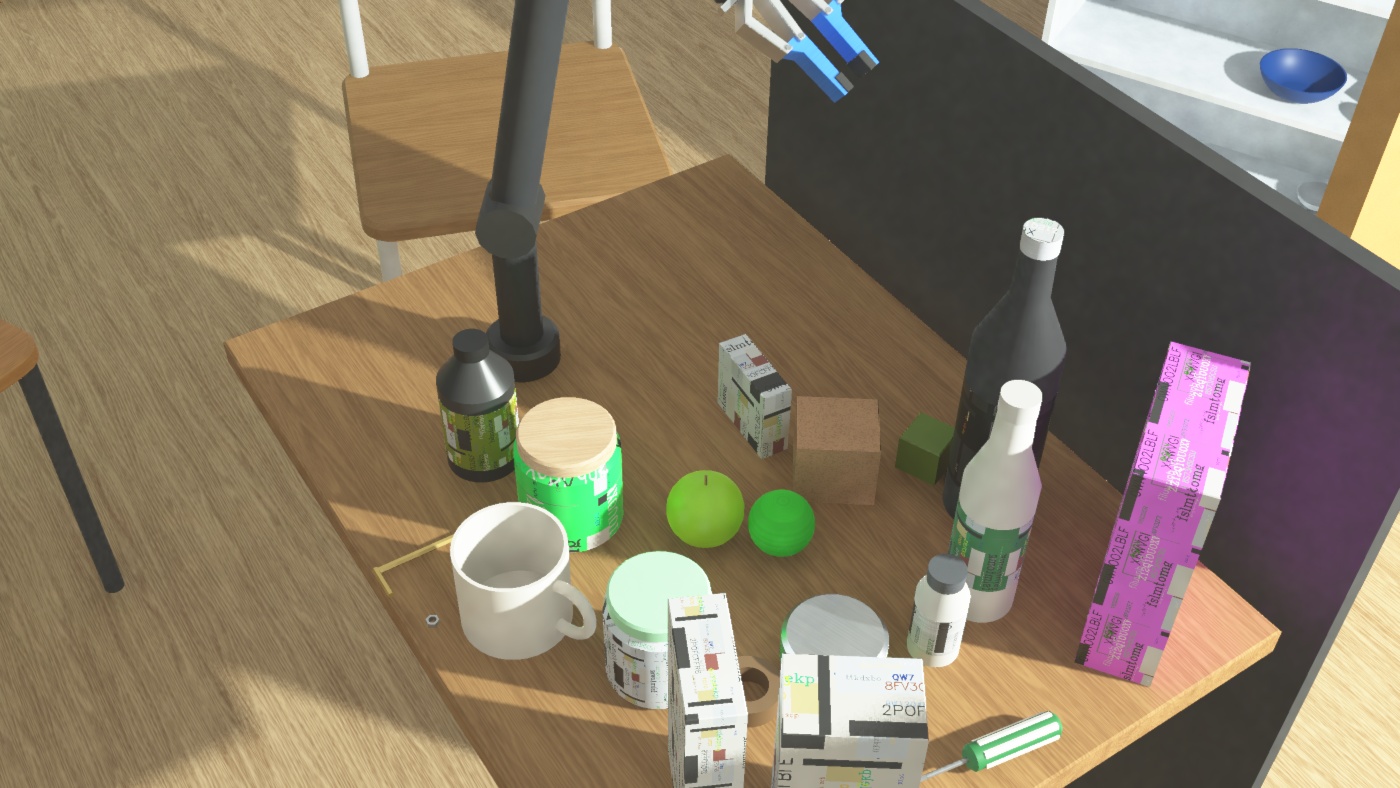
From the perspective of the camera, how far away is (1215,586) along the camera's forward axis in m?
1.259

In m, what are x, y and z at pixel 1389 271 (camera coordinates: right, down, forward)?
(0.503, -0.089, 1.092)

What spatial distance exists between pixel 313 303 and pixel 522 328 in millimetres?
1319

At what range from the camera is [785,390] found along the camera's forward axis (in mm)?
1314

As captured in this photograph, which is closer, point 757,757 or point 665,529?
point 757,757

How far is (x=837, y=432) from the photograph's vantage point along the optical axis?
4.228ft

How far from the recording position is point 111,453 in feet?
7.688

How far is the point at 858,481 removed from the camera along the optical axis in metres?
1.300

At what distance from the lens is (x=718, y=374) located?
138.6 cm

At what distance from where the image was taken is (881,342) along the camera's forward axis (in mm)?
1477

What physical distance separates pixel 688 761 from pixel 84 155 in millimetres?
2395

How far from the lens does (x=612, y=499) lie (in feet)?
4.113

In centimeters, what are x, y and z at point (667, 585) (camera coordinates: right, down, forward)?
(-2.4, 14.4, 112.6)

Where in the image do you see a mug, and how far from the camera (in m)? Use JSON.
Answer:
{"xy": [516, 561], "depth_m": 1.249}

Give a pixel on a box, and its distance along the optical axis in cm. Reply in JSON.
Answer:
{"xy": [754, 396], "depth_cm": 132.5}

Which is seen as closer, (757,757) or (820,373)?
(757,757)

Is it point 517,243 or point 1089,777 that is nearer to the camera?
point 517,243

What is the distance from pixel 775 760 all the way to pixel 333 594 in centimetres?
124.0

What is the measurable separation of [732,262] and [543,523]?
0.462 m
